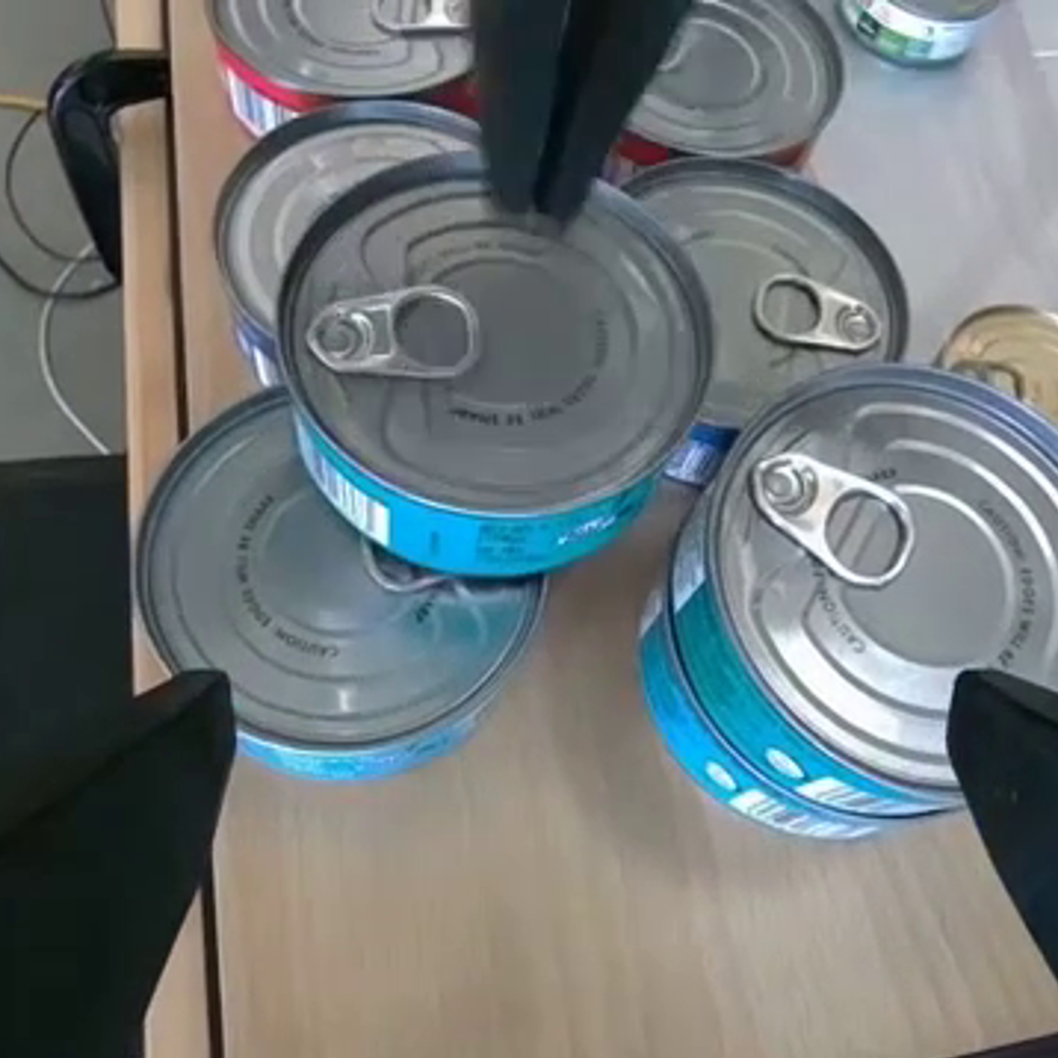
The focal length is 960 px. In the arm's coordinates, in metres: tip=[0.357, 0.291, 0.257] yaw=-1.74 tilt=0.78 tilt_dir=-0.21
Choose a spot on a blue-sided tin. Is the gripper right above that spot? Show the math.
Blue-sided tin: at (905, 551)
Going straight down, the gripper lands at: (538, 840)
Gap right in the image ≈ 0.065 m
Gap up in the image ≈ 0.045 m
Image right, in the arm's axes = (cos(yaw), sin(yaw)) = (cos(-1.74), sin(-1.74)) = (-0.168, -0.986)
Image up, in the arm's axes = (-sin(yaw), cos(yaw)) = (0.986, -0.168)
Move = gap right × image right + gap up × image up = 0.065 × (-0.168, -0.986) + 0.045 × (0.986, -0.168) = (0.033, -0.072) m
New position = tip + move = (0.357, 0.291) + (0.033, -0.072) = (0.390, 0.219) m
Length of the move = √(0.033² + (-0.072)²) = 0.079 m
Lined up (within 0.02 m)? 0.079 ≥ 0.02, so no
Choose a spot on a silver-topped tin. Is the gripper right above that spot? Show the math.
Silver-topped tin: at (793, 264)
Going straight down, the gripper lands at: (538, 840)
Gap right in the image ≈ 0.065 m
Gap up in the image ≈ 0.140 m
Image right, in the arm's axes = (cos(yaw), sin(yaw)) = (cos(-1.74), sin(-1.74)) = (-0.168, -0.986)
Image up, in the arm's axes = (-sin(yaw), cos(yaw)) = (0.986, -0.168)
Move = gap right × image right + gap up × image up = 0.065 × (-0.168, -0.986) + 0.140 × (0.986, -0.168) = (0.127, -0.088) m
New position = tip + move = (0.357, 0.291) + (0.127, -0.088) = (0.484, 0.203) m
Length of the move = √(0.127² + (-0.088)²) = 0.155 m
Lined up (within 0.02 m)? 0.155 ≥ 0.02, so no
